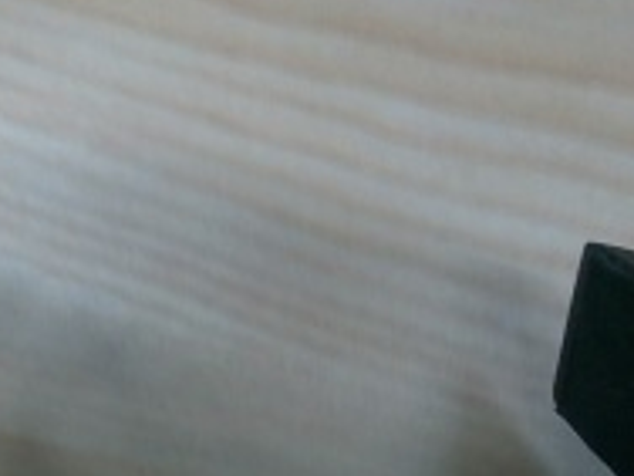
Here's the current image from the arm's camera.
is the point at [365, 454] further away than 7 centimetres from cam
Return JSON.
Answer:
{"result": true}
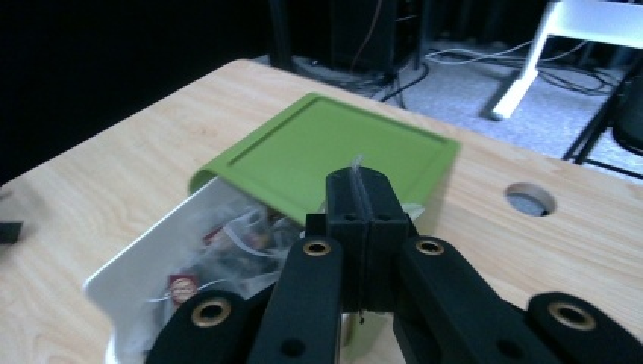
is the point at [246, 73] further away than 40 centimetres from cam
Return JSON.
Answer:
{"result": true}
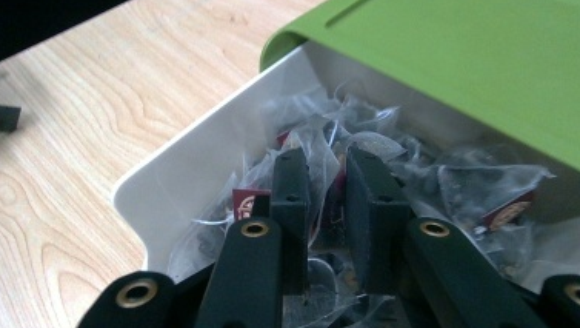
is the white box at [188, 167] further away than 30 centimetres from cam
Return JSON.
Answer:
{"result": false}
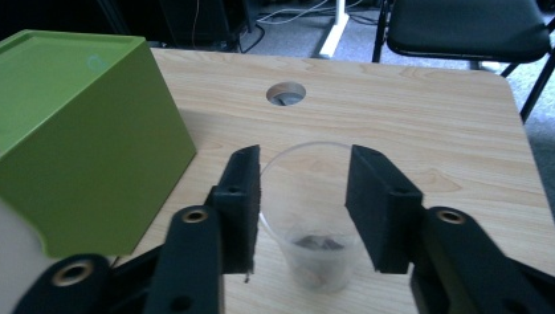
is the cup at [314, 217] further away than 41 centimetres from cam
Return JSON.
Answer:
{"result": false}
